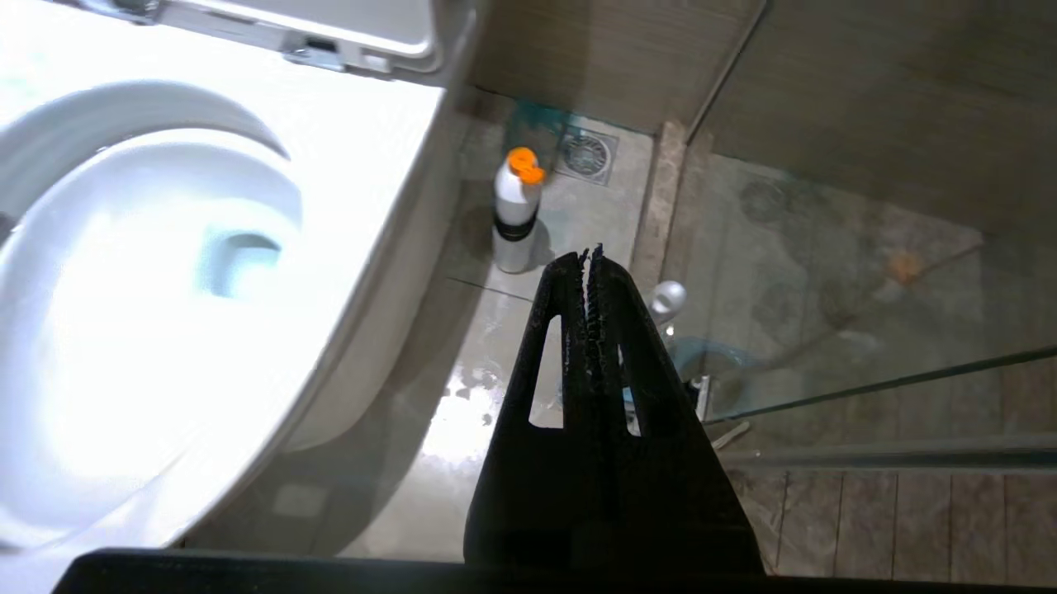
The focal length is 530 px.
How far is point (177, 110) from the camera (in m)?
0.476
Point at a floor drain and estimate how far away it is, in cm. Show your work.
Position in the image: (589, 147)
Opposite edges: (560, 147), (612, 162)
Size in pixels = √((612 − 560)² + (162 − 147)²) = 54 px
Real size ≈ 9.5 cm
Depth = focal length × real size / size in pixels = 530 × 9.5 / 54 = 93.2 cm
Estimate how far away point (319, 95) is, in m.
0.450
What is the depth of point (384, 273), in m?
0.487
